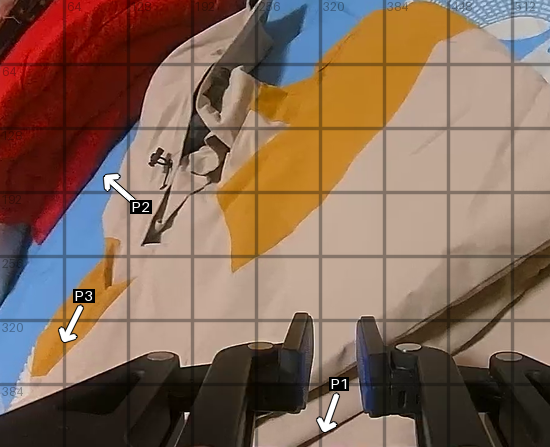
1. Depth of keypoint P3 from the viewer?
47.0 centimetres
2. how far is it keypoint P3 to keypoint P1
36.5 centimetres
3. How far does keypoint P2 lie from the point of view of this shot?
68.4 centimetres
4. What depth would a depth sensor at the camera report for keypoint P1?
22.0 centimetres
